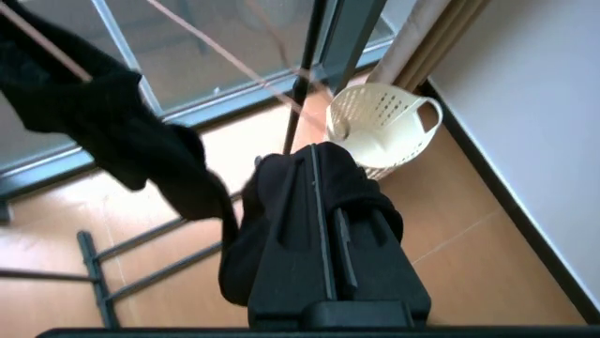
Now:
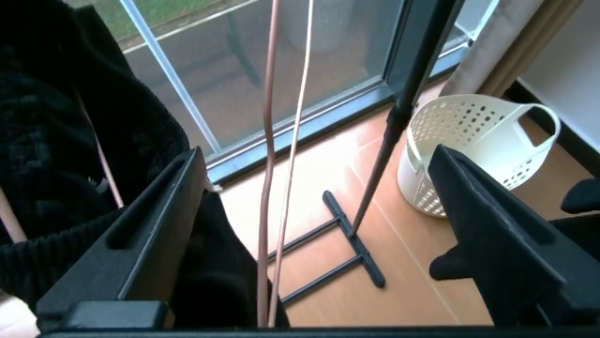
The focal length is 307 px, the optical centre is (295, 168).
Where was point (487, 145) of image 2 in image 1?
[395, 129]
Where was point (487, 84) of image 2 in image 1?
[402, 78]
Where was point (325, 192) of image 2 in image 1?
[257, 157]
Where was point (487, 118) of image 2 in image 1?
[396, 107]
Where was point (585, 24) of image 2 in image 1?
[476, 41]
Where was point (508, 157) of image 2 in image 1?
[408, 140]
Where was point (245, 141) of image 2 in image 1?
[186, 104]
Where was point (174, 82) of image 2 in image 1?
[118, 37]
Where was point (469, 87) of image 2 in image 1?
[387, 79]
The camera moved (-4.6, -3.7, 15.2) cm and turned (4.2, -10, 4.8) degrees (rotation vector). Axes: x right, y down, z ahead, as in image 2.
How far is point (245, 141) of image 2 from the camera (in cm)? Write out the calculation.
Same point in image 1: (186, 104)
Lens distortion: small
Corrected for the turn = (186, 104) rotated by (-4.2, 10, -4.8) degrees = (240, 136)
Disparity in x = 240 - 245 = -5 px, too small to triangulate
Depth ≈ 127.9 cm
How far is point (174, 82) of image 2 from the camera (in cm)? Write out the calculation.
Same point in image 1: (118, 37)
Lens distortion: small
Corrected for the turn = (118, 37) rotated by (-4.2, 10, -4.8) degrees = (179, 83)
Disparity in x = 179 - 174 = 5 px, too small to triangulate
Depth ≈ 89.4 cm
